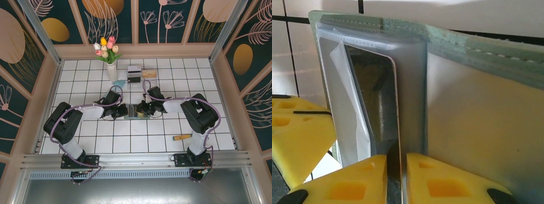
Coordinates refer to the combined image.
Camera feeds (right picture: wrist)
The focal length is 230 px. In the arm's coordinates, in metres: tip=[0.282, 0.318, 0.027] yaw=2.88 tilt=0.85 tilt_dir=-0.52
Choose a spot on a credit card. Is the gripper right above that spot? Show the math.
Credit card: at (374, 96)
Where the gripper would land: (396, 166)
Error right in the image ≈ -0.007 m
Error up in the image ≈ 0.029 m
Image right, in the arm's axes = (cos(yaw), sin(yaw)) = (cos(2.88), sin(2.88)) = (-0.966, 0.259)
Image up, in the arm's axes = (-sin(yaw), cos(yaw)) = (-0.259, -0.966)
Move = error right × image right + error up × image up = -0.007 × (-0.966, 0.259) + 0.029 × (-0.259, -0.966) = (-0.001, -0.030) m
Target = tip + move = (0.282, 0.318) + (-0.001, -0.030) = (0.281, 0.288) m
Length of the move = √((-0.001)² + (-0.030)²) = 0.030 m
Lined up (within 0.02 m)? 0.030 ≥ 0.02, so no
